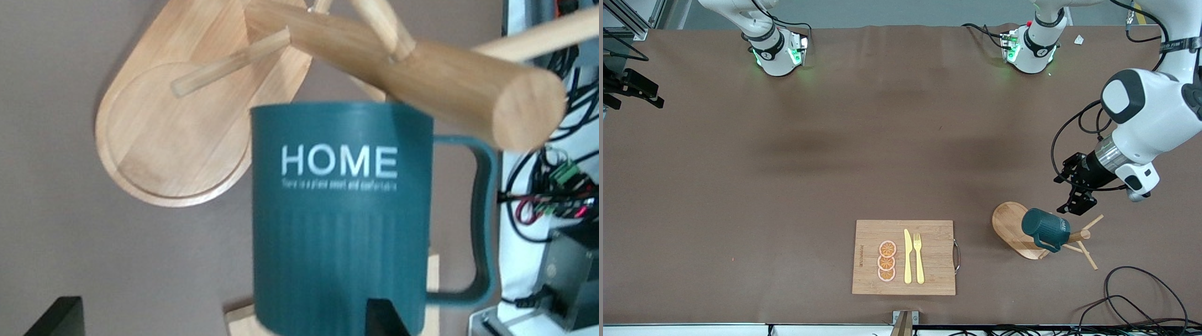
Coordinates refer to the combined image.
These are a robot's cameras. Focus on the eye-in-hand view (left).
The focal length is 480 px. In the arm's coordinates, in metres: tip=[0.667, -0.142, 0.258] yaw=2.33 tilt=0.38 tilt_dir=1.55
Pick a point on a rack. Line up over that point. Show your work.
Rack: at (177, 117)
Going straight down, the gripper lands at: (157, 120)
Error right in the image ≈ 0.016 m
Error up in the image ≈ 0.001 m
Image right, in the arm's axes = (cos(yaw), sin(yaw)) = (cos(2.33), sin(2.33)) = (-0.688, 0.725)
Image up, in the arm's axes = (-sin(yaw), cos(yaw)) = (-0.725, -0.688)
Move = error right · image right + error up · image up = 0.016 · (-0.688, 0.725) + 0.001 · (-0.725, -0.688) = (-0.012, 0.011) m
Goal = tip + move = (0.667, -0.142) + (-0.012, 0.011) = (0.655, -0.131) m
Length of the move = √((-0.012)² + 0.011²) = 0.016 m
Lined up to begin with (within 0.02 m)? 0.016 < 0.02, so yes
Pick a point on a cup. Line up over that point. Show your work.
Cup: at (342, 239)
Going straight down, the gripper lands at: (157, 120)
Error right in the image ≈ 0.050 m
Error up in the image ≈ 0.018 m, after correcting for the viewing angle (in raw pixels, the point is below the landing spot)
Image right, in the arm's axes = (cos(yaw), sin(yaw)) = (cos(2.33), sin(2.33)) = (-0.688, 0.725)
Image up, in the arm's axes = (-sin(yaw), cos(yaw)) = (-0.725, -0.688)
Move = error right · image right + error up · image up = 0.050 · (-0.688, 0.725) + 0.018 · (-0.725, -0.688) = (-0.047, 0.024) m
Goal = tip + move = (0.667, -0.142) + (-0.047, 0.024) = (0.620, -0.118) m
Length of the move = √((-0.047)² + 0.024²) = 0.053 m
Lined up to begin with (within 0.02 m)? 0.053 ≥ 0.02, so no
